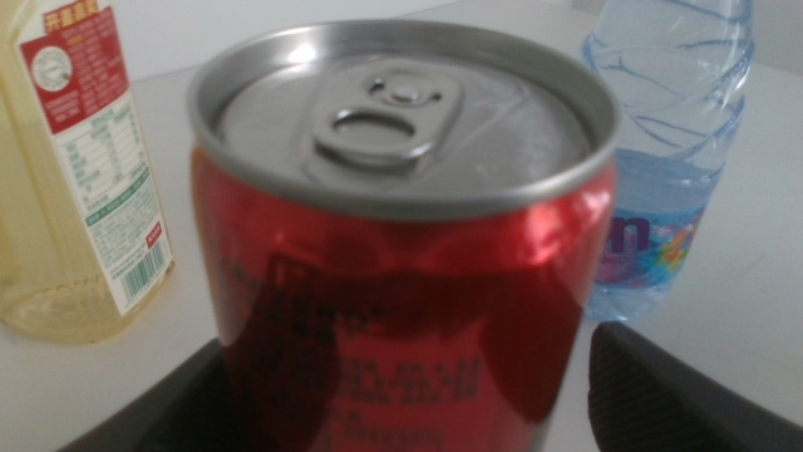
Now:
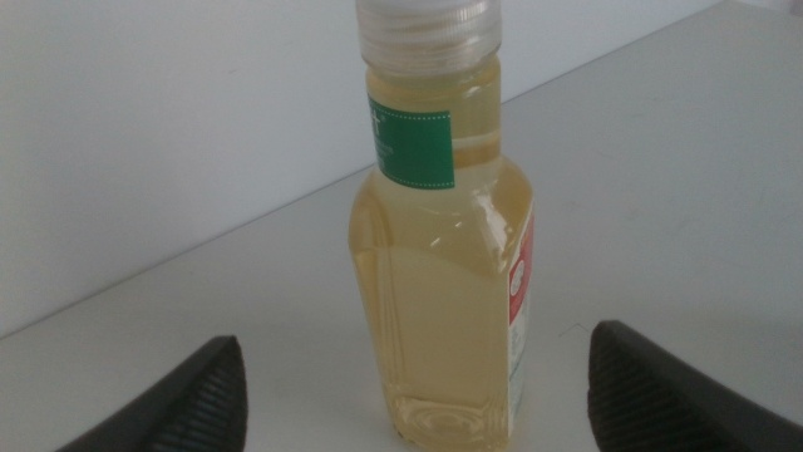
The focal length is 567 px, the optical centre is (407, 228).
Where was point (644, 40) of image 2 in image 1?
[443, 18]
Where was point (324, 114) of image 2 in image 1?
hidden
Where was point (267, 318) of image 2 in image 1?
out of view
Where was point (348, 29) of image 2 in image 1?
out of view
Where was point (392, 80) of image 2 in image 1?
out of view
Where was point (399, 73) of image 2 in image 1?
out of view
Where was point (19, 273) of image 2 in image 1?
out of view
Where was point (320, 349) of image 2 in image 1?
out of view
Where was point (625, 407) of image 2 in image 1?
on the gripper
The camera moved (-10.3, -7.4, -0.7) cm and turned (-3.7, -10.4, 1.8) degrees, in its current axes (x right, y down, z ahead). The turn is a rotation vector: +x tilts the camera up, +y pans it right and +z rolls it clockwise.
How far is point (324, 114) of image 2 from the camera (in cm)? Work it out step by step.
In image 1: hidden, so can't triangulate
Estimated depth ~ 40.4 cm
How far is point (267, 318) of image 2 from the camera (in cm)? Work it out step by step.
In image 1: out of view, so can't triangulate
Estimated depth ~ 33.3 cm
